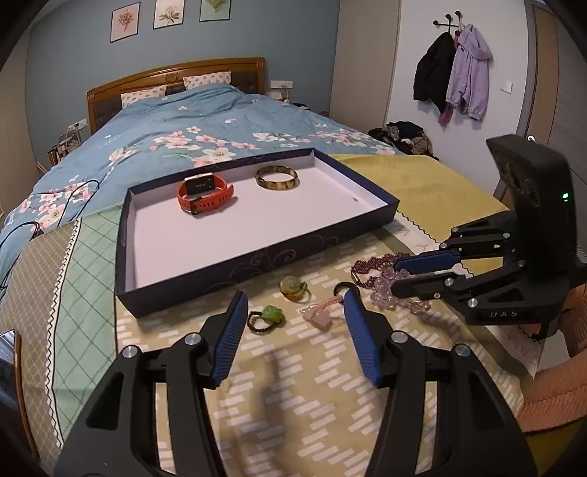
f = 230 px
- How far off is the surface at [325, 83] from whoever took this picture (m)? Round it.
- 2.20 meters
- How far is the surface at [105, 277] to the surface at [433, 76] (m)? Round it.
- 1.87 meters
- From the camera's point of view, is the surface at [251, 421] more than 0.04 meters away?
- Yes
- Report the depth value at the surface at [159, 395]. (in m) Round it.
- 0.10 meters
